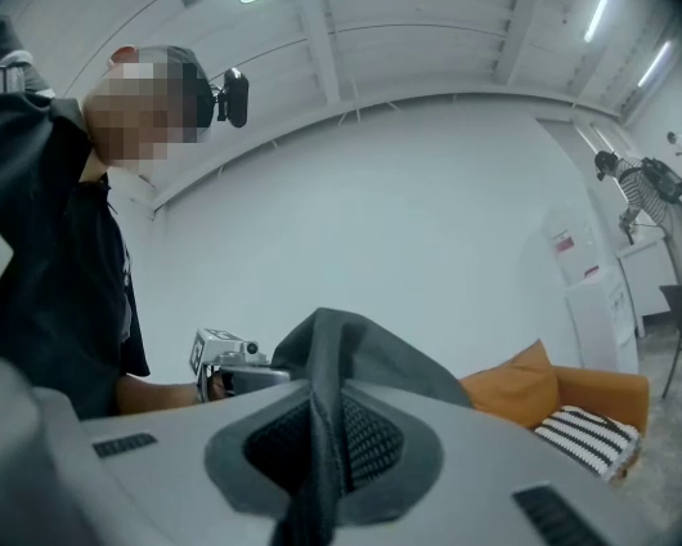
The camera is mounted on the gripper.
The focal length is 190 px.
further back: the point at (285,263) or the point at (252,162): the point at (252,162)
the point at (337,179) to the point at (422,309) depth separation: 29.9 centimeters
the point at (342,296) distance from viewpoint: 106.5 centimeters
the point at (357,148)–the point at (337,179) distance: 33.3 centimeters
